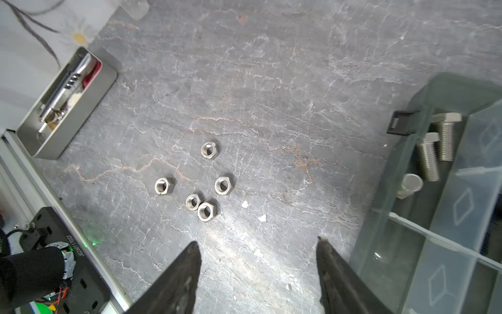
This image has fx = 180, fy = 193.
> Is the silver nut at (192,202) left or right of the robot hand?
left
> Along the tool's pointing axis, how far past the tip is the silver nut at (192,202), in m? Number only.
0.141
